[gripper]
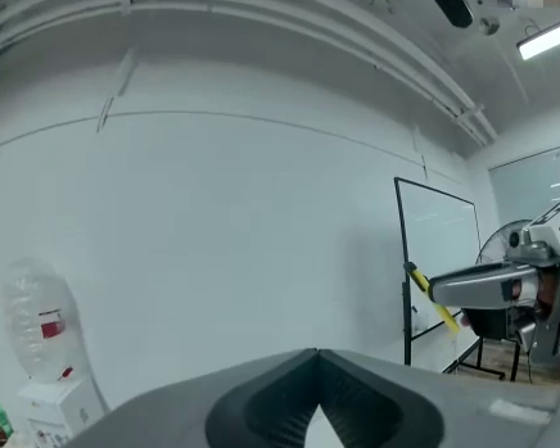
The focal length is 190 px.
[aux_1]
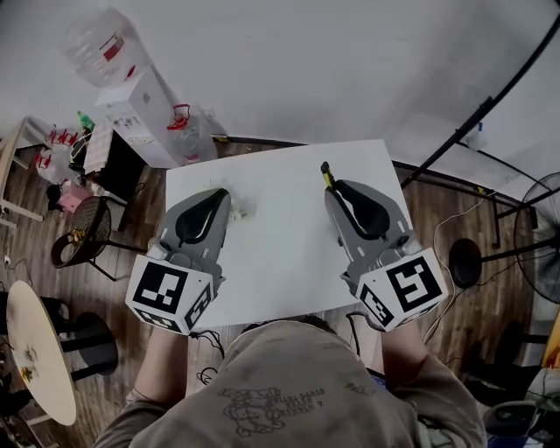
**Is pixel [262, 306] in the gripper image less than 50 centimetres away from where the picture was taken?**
no

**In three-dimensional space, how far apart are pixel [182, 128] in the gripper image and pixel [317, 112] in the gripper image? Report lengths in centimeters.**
87 centimetres

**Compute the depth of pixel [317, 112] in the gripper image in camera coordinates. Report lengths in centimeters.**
127 centimetres

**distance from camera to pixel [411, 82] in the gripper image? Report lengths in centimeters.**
123 centimetres

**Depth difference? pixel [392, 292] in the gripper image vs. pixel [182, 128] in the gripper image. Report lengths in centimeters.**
15 centimetres

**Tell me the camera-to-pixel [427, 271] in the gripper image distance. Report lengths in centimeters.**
86 centimetres

